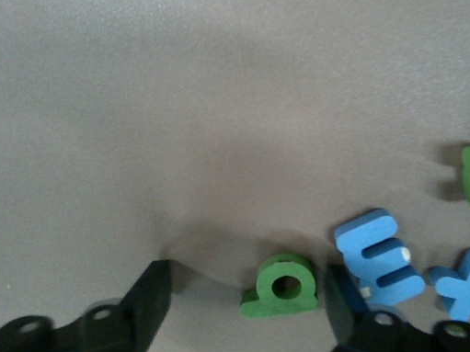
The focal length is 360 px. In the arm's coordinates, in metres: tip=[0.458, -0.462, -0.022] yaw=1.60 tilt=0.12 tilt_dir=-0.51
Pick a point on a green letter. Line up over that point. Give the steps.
Green letter: pixel (282, 285)
Spot straight below the gripper: (247, 289)
Gap right in the picture ≈ 0.017 m
Gap up in the picture ≈ 0.010 m
Picture right, in the arm's axes = (cos(yaw), sin(yaw)) = (cos(1.60), sin(1.60)) = (-0.029, 1.000)
Picture up, in the arm's axes = (-sin(yaw), cos(yaw)) = (-1.000, -0.029)
Move = gap right × picture right + gap up × picture up = 0.017 × (-0.029, 1.000) + 0.010 × (-1.000, -0.029) = (-0.010, 0.017) m
New position = tip + move = (0.458, -0.462) + (-0.010, 0.017) = (0.448, -0.445) m
Length of the move = √((-0.010)² + 0.017²) = 0.01972 m
Already lined up (within 0.02 m)? 0.01972 < 0.02, so yes
